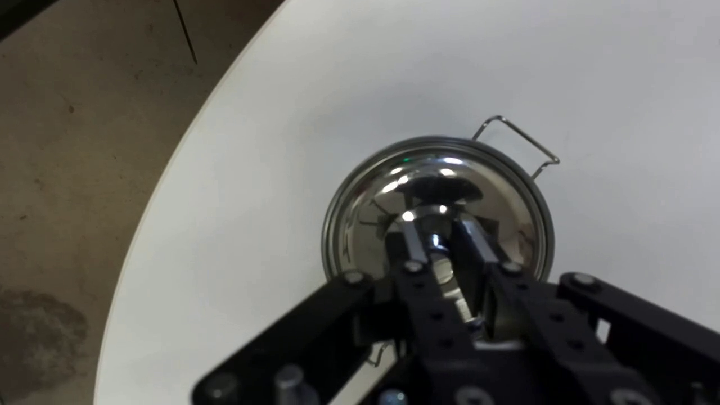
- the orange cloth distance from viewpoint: No orange cloth visible.
- extra camera distance the spot at pixel (x=144, y=41) compared to the shiny round lid seen at (x=433, y=183): 34.4 inches.
